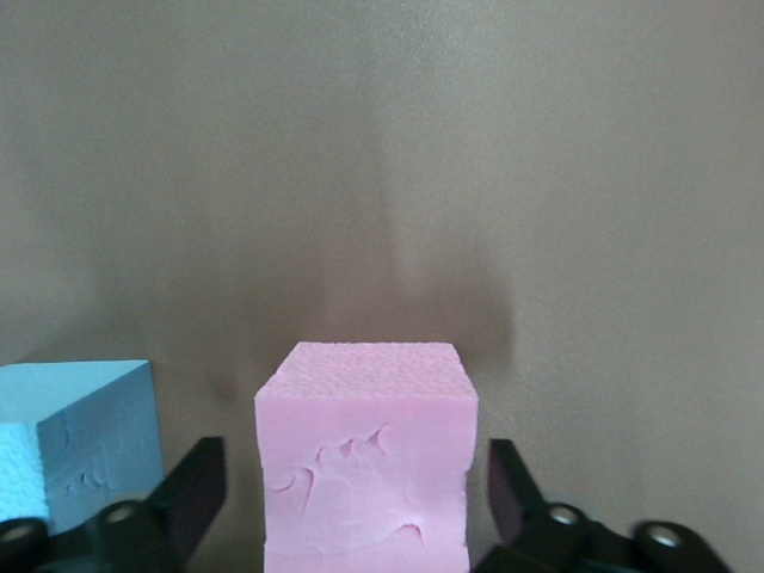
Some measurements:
Is the block at pixel (367, 426) less than 3 centimetres from the gripper's fingertips? Write 1 for yes and 0 for no. Answer: 0
